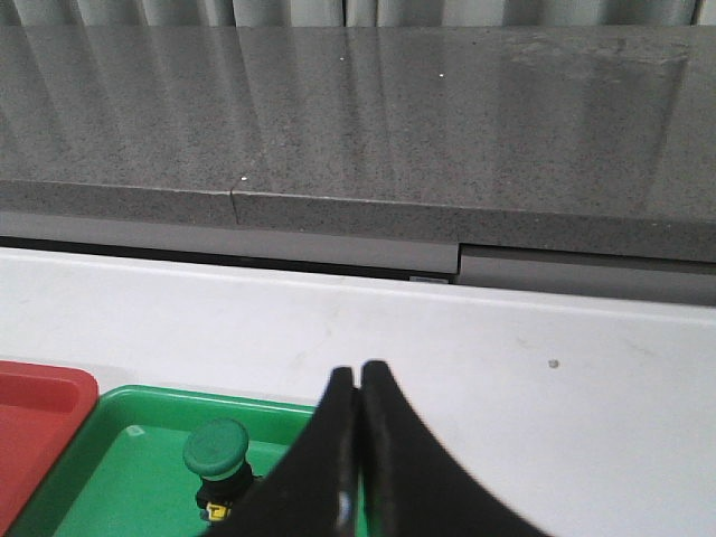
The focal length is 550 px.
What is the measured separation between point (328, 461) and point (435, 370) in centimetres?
40.5

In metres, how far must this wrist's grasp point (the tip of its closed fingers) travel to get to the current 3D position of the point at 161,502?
0.332

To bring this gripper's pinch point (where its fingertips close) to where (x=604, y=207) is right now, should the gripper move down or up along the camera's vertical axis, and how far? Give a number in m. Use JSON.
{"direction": "up", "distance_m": 0.074}

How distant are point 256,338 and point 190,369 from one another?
0.209ft

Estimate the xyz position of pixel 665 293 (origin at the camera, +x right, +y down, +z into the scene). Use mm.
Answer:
(292, 36, 523)

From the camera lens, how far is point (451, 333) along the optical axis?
503 mm

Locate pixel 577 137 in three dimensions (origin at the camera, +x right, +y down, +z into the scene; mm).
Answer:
(241, -128, 598)

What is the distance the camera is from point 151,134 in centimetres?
65.2

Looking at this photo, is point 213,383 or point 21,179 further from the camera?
point 21,179

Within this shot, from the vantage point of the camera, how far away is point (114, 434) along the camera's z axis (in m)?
0.428

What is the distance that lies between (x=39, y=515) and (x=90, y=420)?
0.071 m

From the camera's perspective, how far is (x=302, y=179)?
1.810 feet

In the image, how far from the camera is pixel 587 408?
1.419 feet

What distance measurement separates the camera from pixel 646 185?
0.510 meters

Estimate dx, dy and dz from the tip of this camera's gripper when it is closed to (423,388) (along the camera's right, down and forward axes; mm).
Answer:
(54, 78, 338)

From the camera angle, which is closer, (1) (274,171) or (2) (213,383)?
(2) (213,383)

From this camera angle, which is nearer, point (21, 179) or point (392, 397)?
point (392, 397)

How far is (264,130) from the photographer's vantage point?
649 millimetres

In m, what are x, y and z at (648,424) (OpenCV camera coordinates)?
(0.221, 0.127, 0.419)

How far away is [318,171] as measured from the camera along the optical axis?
0.563 metres

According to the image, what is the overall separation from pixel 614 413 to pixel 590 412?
0.71 inches

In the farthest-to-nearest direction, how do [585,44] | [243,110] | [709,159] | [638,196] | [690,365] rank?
[585,44] > [243,110] > [709,159] > [638,196] > [690,365]

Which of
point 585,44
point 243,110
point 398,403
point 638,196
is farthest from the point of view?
point 585,44

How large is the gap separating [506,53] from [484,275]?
44.0 centimetres

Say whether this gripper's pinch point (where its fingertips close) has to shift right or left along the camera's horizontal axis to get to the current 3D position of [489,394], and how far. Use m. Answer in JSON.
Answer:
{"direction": "right", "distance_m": 0.106}

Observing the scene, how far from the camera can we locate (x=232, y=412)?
417 mm

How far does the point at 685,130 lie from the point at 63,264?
69.7 centimetres
